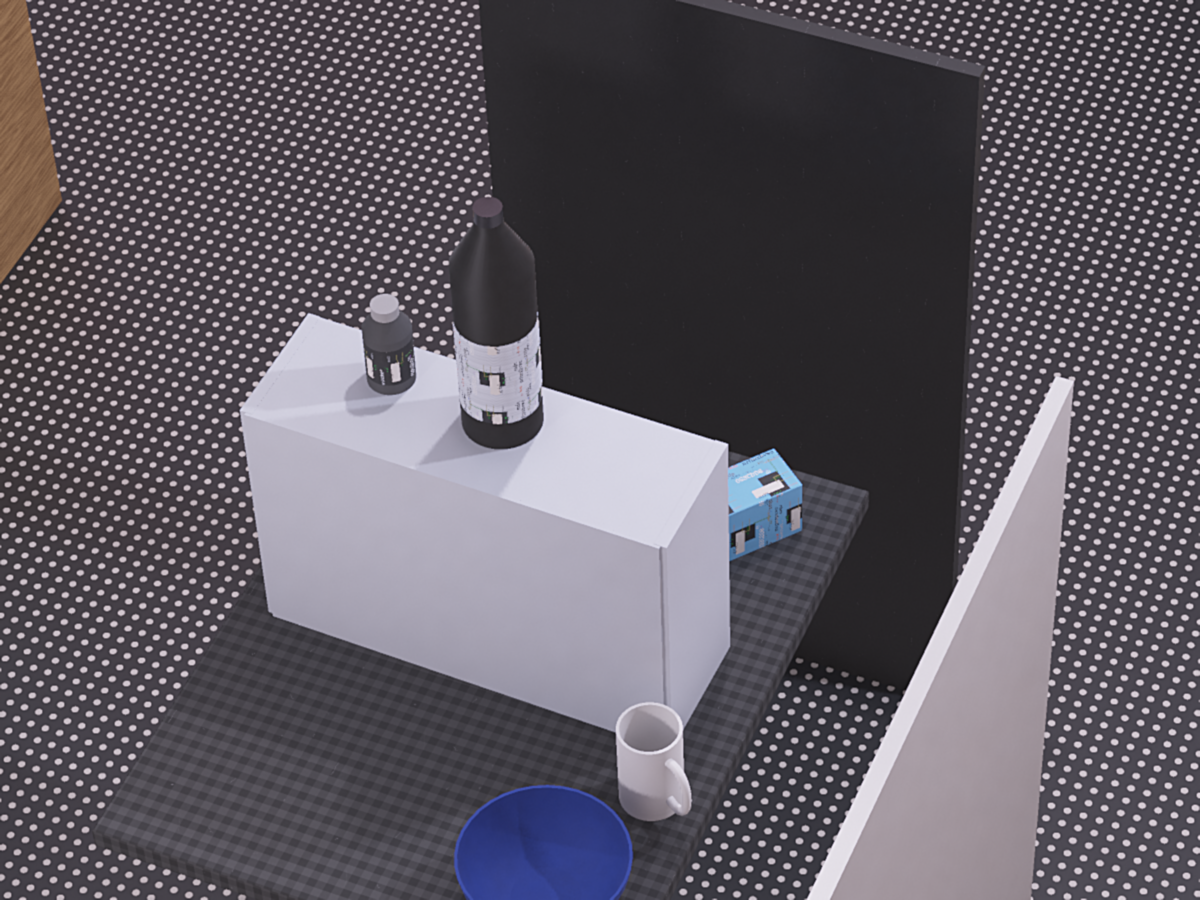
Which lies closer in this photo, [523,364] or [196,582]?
[523,364]

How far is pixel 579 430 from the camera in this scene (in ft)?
13.618

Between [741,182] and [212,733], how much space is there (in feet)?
3.139

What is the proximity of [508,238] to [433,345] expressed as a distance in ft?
5.876

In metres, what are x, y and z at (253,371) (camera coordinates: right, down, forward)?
(-0.505, -0.114, 5.716)

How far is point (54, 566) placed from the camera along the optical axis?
17.945 ft

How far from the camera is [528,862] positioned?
4.169m

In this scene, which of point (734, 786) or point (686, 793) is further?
point (734, 786)

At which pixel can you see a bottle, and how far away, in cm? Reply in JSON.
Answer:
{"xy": [388, 347], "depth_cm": 414.1}

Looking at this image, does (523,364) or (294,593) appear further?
(294,593)

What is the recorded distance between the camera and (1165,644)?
17.425 feet

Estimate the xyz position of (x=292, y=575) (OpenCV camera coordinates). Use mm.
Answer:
(-341, 139, 4352)

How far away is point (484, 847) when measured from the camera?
163.35 inches

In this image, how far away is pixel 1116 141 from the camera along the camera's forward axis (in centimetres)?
599.3

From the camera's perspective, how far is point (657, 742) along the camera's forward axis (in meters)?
4.217

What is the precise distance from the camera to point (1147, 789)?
5144 millimetres

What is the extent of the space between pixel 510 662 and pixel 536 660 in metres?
0.037

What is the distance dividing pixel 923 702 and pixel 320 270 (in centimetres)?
208.3
